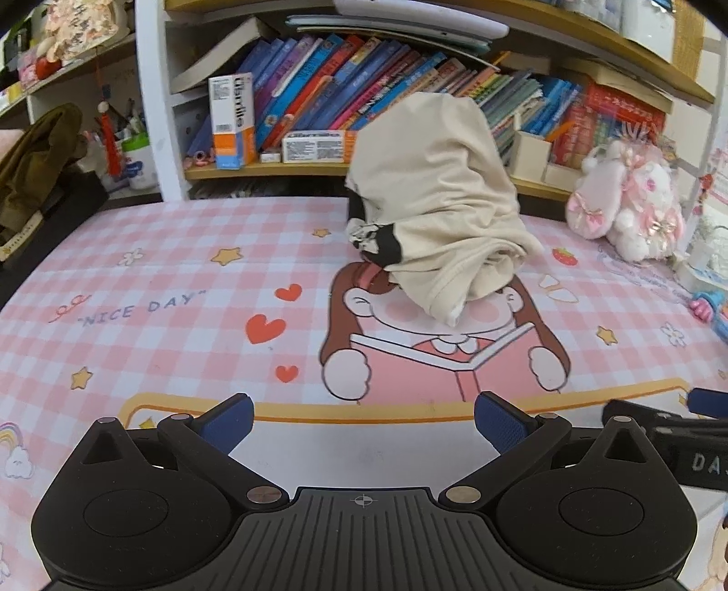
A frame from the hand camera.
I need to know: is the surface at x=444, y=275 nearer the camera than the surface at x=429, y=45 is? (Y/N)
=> Y
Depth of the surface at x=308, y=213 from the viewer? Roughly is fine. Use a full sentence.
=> The surface at x=308, y=213 sits 41 cm from the camera.
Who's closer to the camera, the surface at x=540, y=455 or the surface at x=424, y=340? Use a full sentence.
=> The nearer to the camera, of the surface at x=540, y=455 and the surface at x=424, y=340, is the surface at x=540, y=455.
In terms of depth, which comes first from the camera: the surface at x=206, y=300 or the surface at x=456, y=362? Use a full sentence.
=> Checking the surface at x=206, y=300 against the surface at x=456, y=362, the one with less depth is the surface at x=456, y=362.
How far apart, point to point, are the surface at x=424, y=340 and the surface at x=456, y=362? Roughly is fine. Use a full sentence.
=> The surface at x=424, y=340 and the surface at x=456, y=362 are 3 cm apart.
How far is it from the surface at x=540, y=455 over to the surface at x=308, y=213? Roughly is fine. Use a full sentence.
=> The distance from the surface at x=540, y=455 to the surface at x=308, y=213 is 39 cm.
